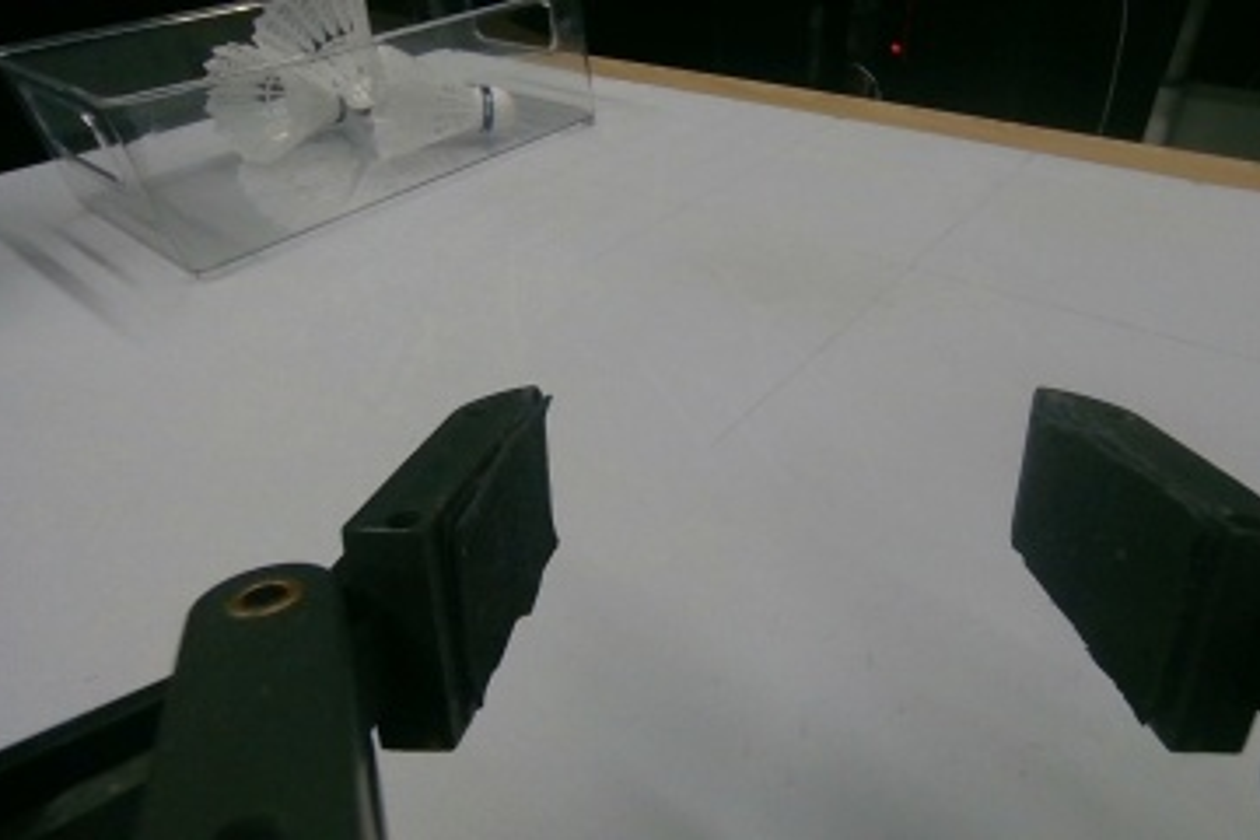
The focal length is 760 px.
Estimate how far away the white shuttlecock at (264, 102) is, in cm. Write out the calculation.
Real size ≈ 3.8 cm
Edge pixels: (235, 148), (285, 71)
Size in the image = √((285 - 235)² + (148 - 71)²) = 92 px
Distance from the camera = focal length × real size / size in the image = 760 × 3.8 / 92 = 31.4 cm
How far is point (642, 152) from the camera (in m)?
0.430
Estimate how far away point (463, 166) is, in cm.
41.8
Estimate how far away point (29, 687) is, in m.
0.176
